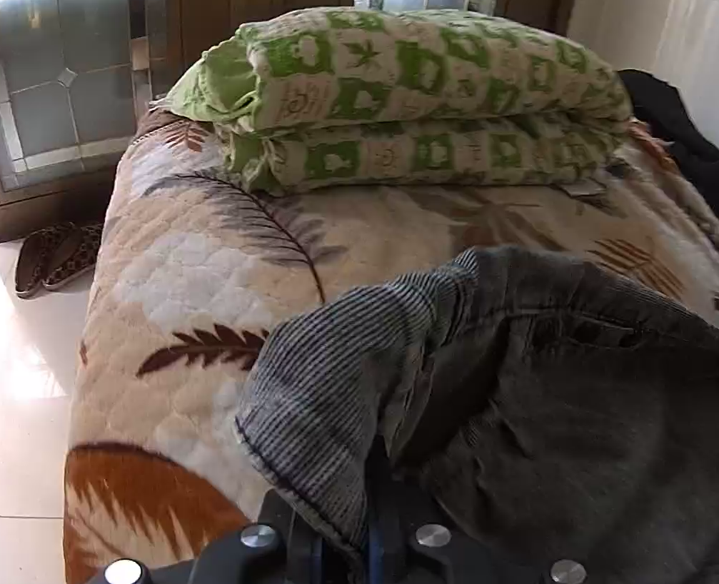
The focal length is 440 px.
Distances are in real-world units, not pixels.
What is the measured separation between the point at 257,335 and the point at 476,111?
0.270 metres

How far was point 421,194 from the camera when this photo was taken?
0.395 meters

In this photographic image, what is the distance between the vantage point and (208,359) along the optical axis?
238mm

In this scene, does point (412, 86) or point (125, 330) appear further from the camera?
point (412, 86)

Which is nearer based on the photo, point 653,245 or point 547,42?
point 547,42

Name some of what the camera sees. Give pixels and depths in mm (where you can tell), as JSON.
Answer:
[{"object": "grey pants", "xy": [564, 417]}, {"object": "bed", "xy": [178, 288], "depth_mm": 278}, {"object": "folded green-and-white quilt", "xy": [421, 96], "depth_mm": 314}]

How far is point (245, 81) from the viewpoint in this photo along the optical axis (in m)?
0.285

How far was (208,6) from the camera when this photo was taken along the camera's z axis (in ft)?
2.527

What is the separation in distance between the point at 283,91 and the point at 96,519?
27.6 centimetres

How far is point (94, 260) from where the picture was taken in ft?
2.861

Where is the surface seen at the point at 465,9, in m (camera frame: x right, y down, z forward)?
(0.271, -0.720, 0.922)

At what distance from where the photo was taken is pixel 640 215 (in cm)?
46.5

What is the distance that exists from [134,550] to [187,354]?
0.116 m

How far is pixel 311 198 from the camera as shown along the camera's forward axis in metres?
0.366

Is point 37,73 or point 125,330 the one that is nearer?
point 125,330

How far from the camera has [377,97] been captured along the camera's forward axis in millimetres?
298

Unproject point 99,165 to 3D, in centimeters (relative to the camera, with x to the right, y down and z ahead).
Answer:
(-65.8, -34.2, 95.3)

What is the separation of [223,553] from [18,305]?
103.8 centimetres
